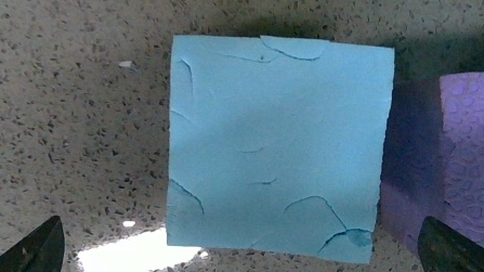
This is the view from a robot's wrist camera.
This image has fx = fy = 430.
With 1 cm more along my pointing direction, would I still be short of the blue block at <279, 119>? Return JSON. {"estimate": true}
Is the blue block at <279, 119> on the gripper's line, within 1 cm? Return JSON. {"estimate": false}
